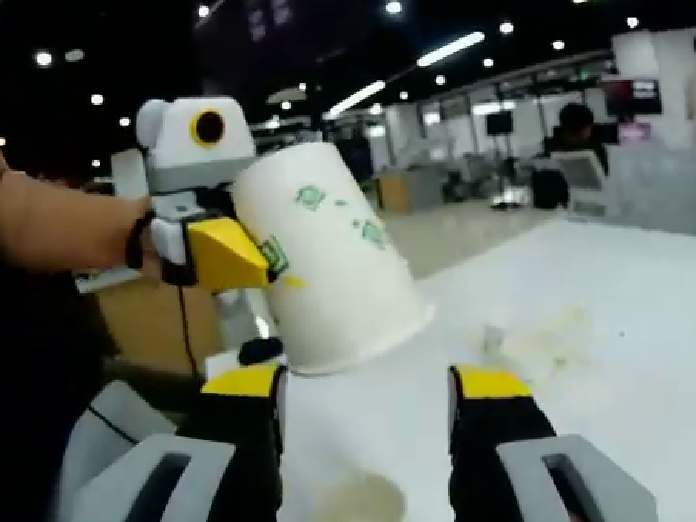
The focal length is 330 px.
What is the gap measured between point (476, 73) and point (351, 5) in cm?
573.8

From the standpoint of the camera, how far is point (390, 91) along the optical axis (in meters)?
5.560

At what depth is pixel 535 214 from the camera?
403.6cm

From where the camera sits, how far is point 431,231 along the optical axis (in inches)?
171.32

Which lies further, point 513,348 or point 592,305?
point 592,305

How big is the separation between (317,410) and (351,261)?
39.7 centimetres

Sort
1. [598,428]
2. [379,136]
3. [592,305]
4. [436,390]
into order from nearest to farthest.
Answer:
[598,428]
[436,390]
[592,305]
[379,136]

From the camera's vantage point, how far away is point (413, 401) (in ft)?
1.384

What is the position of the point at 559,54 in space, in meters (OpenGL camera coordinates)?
(3.576, 3.372, -3.805)

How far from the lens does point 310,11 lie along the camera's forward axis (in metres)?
0.502

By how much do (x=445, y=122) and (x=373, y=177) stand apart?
5.750 feet

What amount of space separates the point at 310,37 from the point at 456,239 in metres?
3.634

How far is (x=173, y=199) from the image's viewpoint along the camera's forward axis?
7.25 inches

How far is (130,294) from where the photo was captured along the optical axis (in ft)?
5.826

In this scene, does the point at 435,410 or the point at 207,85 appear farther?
the point at 207,85

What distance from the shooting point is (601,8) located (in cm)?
227.6

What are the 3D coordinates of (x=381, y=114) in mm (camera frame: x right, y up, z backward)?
(621, 2770, -5744)

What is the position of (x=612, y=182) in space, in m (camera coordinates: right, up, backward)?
(0.895, 0.238, -0.817)

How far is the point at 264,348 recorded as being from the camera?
0.606 m

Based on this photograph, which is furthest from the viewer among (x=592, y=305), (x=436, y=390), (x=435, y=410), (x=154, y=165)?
(x=592, y=305)

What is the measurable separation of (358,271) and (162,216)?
0.387ft

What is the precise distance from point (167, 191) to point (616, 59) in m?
5.612

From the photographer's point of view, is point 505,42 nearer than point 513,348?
No
